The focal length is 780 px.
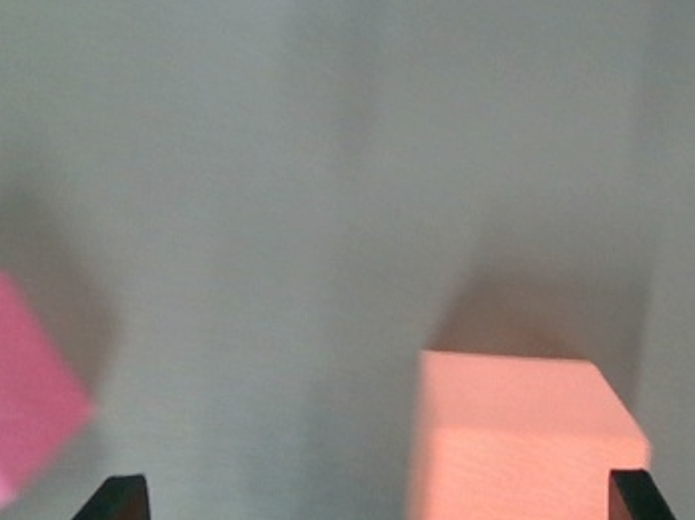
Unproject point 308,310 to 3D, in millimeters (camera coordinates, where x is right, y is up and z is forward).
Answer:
(-13, -17, 268)

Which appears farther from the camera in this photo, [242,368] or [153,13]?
[242,368]

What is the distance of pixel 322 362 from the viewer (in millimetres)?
272

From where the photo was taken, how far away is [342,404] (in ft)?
0.900

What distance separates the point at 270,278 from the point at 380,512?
9.3 centimetres

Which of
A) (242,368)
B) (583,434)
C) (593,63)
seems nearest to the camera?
(583,434)

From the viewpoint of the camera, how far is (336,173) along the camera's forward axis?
258 millimetres

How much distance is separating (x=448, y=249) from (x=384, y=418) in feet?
0.207

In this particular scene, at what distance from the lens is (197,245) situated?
26.6cm

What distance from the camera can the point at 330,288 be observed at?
26.6cm

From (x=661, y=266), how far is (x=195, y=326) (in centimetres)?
16.1

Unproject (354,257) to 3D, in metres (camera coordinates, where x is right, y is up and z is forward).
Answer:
(0.003, 0.001, 0.263)

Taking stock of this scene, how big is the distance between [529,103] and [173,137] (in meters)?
0.117

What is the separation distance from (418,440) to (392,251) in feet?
0.221

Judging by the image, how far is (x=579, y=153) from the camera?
0.252 metres

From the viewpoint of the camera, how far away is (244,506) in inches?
11.23

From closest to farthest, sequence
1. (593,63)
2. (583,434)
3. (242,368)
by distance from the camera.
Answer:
(583,434), (593,63), (242,368)

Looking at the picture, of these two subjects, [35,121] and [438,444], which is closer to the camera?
[438,444]

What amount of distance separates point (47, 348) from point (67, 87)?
0.286ft

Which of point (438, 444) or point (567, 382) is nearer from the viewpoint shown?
point (438, 444)

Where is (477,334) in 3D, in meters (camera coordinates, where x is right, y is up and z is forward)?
(0.045, -0.025, 0.267)

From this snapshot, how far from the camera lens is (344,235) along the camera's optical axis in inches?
10.32

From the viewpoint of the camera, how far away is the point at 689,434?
0.273 m
